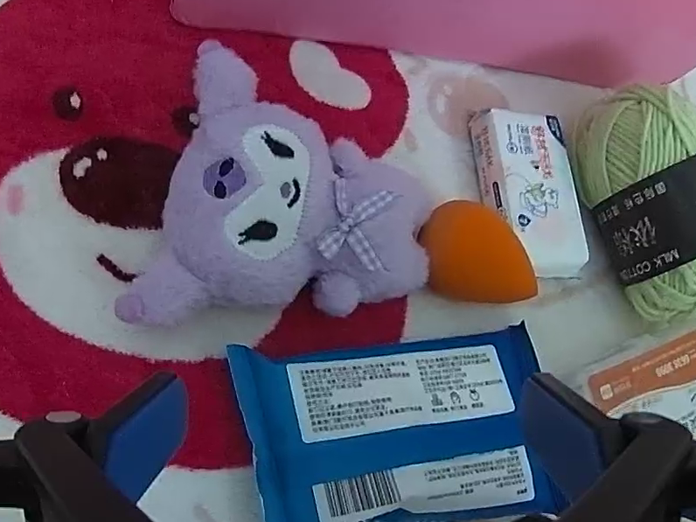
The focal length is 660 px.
**Question:** How far is the small white box seen at [520, 150] to the purple plush seen at [267, 210]? Tell me briefly.
**Answer:** Best guess: 13.3 centimeters.

**Question:** What's the actual width across the orange sponge? Tell me briefly.
**Answer:** About 3.8 centimeters, judging by the image.

**Question:** Distance between the orange sponge seen at [472, 246] and the blue wipes pack seen at [409, 431] please
Tell me briefly.
**Answer:** approx 7.8 centimeters

**Question:** Range to the orange sponge? Tell me briefly.
**Answer:** Looks like 25.7 centimeters.

